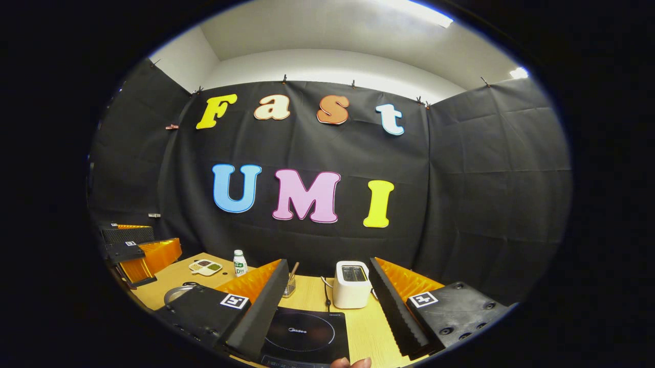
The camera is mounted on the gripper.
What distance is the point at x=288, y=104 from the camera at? 96.9cm.
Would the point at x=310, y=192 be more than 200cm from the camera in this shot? No.
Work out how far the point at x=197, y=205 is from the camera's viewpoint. 81.6cm.
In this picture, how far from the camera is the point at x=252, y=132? 91.7cm.
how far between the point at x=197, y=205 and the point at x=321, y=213 83.0cm.
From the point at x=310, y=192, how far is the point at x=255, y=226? 40.4cm.
